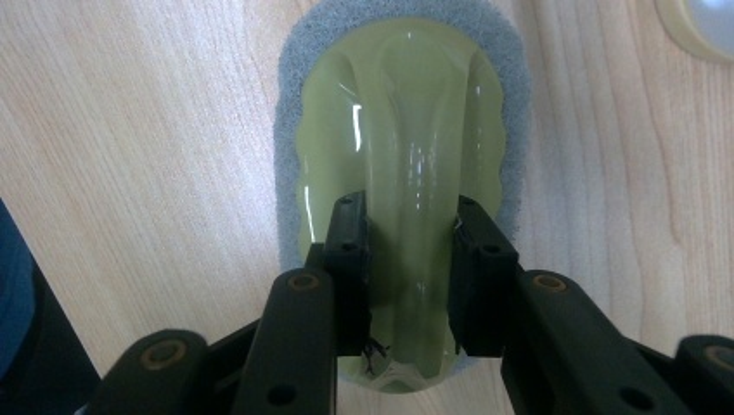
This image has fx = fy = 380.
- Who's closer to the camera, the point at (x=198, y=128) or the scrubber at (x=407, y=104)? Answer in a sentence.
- The nearer to the camera, of the point at (x=198, y=128) and the scrubber at (x=407, y=104), is the scrubber at (x=407, y=104).
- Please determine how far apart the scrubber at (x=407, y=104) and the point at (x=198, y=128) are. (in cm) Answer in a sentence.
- Measured point to point, the scrubber at (x=407, y=104) and the point at (x=198, y=128) are 9.0 centimeters apart.
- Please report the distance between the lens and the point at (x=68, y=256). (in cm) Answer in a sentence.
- Looking through the camera, the point at (x=68, y=256) is about 15.4 centimeters away.
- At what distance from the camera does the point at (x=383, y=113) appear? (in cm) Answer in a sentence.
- The depth of the point at (x=383, y=113) is 8.5 centimeters.
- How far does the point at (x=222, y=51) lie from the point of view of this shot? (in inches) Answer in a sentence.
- Seen from the camera, the point at (x=222, y=51) lies at a depth of 5.2 inches.
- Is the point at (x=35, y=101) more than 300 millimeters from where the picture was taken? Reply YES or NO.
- NO
